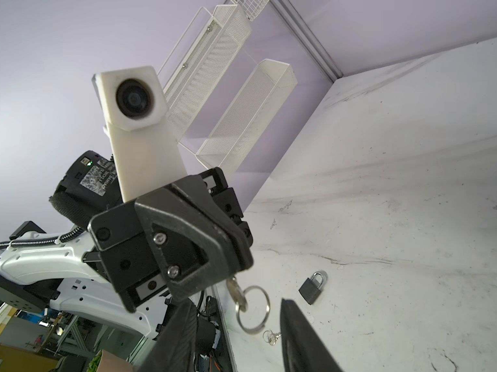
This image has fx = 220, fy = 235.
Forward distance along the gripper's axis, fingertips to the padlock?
7.7 inches.
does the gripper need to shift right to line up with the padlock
Yes.
